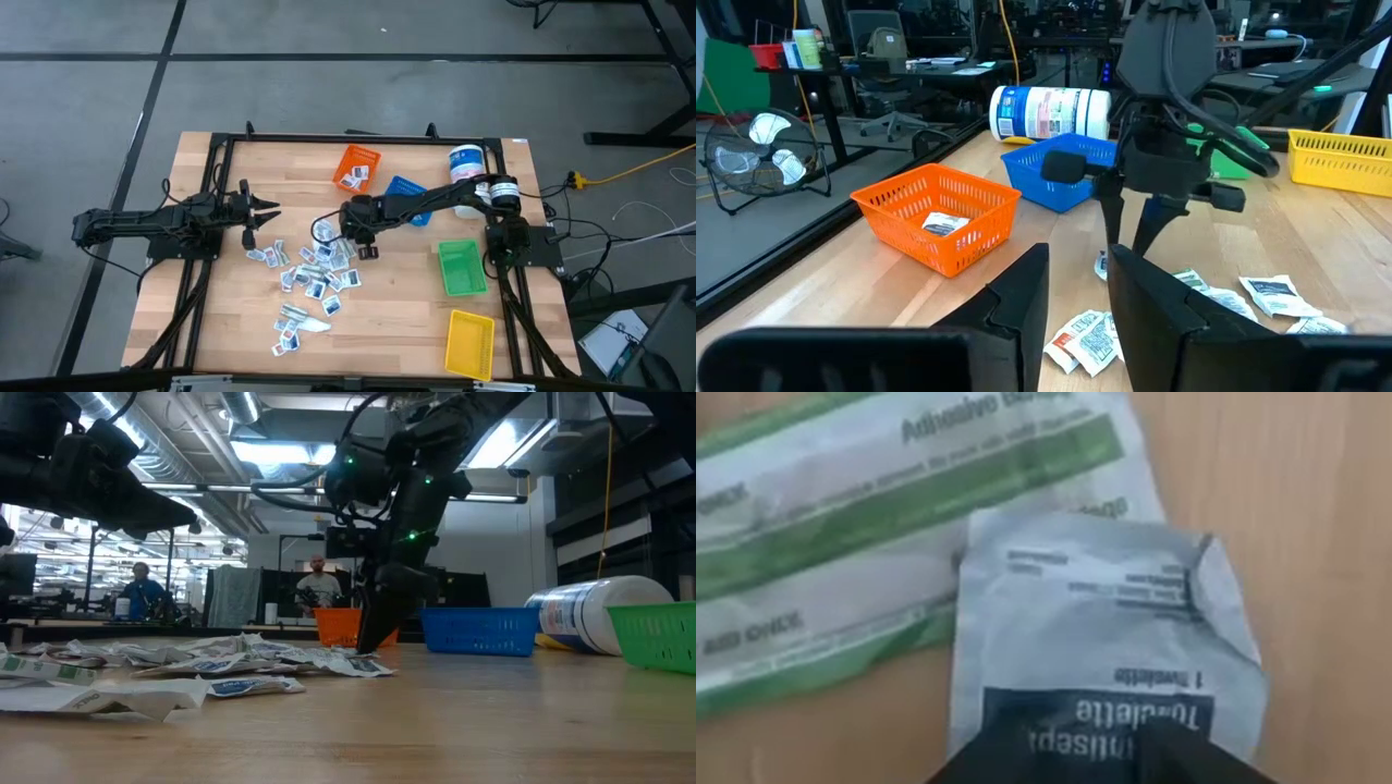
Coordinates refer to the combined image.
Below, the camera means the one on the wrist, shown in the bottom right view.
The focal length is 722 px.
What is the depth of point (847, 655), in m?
0.10
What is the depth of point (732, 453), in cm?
9.9
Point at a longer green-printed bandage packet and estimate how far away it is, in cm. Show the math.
Position in the image: (813, 534)
Opposite edges: (792, 405), (892, 651)
Size in the image = √((892 − 792)² + (651 − 405)²) = 266 px
True size ≈ 3.7 cm
Depth = focal length × true size / size in the image = 722 × 3.7 / 266 = 10.0 cm
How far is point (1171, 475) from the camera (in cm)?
11.2
